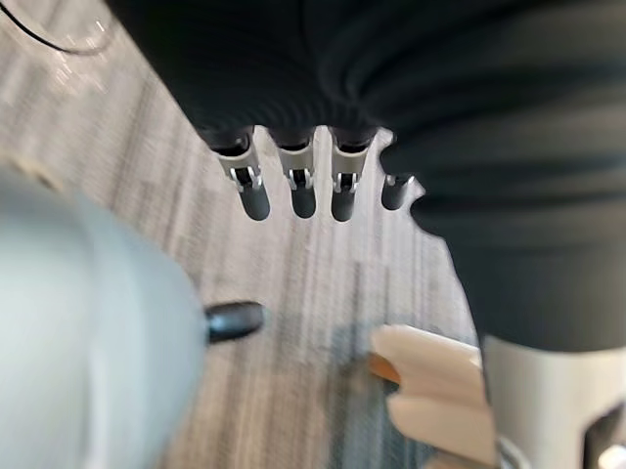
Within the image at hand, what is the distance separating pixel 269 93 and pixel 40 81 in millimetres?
712

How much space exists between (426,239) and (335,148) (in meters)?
0.64

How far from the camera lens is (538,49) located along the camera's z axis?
42mm

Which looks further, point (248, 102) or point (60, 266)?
point (60, 266)

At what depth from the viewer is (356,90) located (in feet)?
0.21

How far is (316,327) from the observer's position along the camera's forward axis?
592 millimetres

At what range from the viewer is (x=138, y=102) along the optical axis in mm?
557

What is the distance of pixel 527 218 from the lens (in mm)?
53

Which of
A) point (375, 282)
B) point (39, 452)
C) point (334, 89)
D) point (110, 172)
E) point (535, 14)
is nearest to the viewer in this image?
point (535, 14)

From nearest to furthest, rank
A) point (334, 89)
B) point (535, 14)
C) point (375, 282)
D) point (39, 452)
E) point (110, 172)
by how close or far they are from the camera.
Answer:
point (535, 14), point (334, 89), point (39, 452), point (110, 172), point (375, 282)

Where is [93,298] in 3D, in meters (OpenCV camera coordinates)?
(-0.103, 0.025, 0.134)

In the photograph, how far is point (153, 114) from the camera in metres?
0.56

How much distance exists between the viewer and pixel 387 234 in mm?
687

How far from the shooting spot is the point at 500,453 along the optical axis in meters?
0.07

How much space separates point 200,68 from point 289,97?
0.069 ft

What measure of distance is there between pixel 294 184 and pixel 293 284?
44.5 centimetres

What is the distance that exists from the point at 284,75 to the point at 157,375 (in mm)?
168

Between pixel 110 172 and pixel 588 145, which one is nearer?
pixel 588 145

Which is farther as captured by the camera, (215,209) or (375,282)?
(375,282)

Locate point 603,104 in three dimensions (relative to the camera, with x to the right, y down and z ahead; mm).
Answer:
(43, -21, 44)

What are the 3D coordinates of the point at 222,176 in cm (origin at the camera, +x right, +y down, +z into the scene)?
(-19.1, -13.0, 57.5)

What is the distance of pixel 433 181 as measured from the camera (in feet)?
0.20
